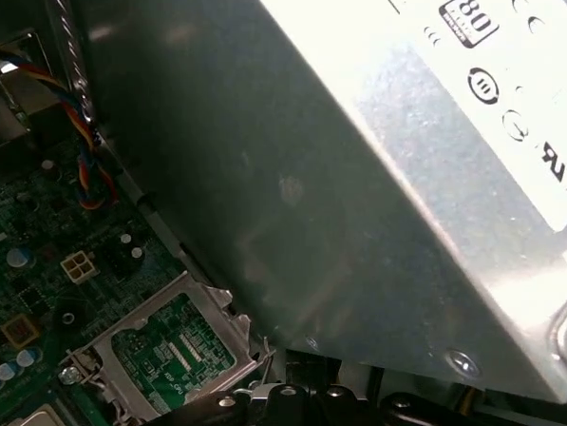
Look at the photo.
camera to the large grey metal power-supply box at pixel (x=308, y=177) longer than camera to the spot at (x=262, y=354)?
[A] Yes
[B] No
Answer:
[B] No
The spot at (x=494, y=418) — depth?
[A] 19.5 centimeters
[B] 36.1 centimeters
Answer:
[A] 19.5 centimeters
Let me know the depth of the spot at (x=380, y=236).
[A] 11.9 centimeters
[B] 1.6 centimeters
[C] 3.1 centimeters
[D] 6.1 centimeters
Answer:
[D] 6.1 centimeters
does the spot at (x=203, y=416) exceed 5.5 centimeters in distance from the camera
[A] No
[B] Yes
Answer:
[B] Yes
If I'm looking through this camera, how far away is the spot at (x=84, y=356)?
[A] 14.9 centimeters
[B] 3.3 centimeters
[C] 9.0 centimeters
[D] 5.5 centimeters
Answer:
[A] 14.9 centimeters
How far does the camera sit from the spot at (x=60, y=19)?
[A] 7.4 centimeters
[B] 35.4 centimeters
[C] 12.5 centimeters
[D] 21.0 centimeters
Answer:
[C] 12.5 centimeters
